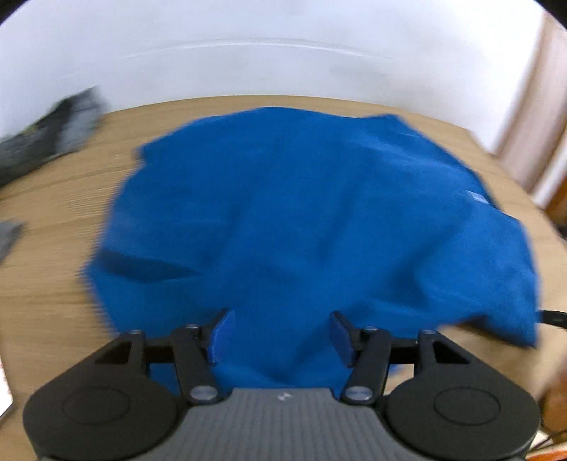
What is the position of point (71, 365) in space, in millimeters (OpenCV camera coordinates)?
(-226, 126, 195)

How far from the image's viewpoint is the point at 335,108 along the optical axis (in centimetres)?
64.3

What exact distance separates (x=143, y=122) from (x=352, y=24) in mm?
606

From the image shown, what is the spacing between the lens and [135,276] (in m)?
0.266

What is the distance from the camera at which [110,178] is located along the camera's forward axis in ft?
1.275

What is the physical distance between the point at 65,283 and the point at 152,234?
0.143 metres

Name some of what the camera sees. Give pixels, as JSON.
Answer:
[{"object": "blue shirt", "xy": [319, 220]}]

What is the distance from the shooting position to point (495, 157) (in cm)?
68.0

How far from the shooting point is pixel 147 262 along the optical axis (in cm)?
27.4

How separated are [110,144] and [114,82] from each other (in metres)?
0.237

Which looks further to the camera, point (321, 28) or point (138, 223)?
point (321, 28)

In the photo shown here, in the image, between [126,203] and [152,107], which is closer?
[126,203]

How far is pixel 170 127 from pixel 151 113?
0.438ft

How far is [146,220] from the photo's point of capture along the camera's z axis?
31.7cm

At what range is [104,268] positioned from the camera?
27.0 cm

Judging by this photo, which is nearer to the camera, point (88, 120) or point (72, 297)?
point (72, 297)

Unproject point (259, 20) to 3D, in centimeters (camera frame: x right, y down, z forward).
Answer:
(-5.7, -56.4, 47.6)

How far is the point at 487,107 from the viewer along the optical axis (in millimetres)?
722
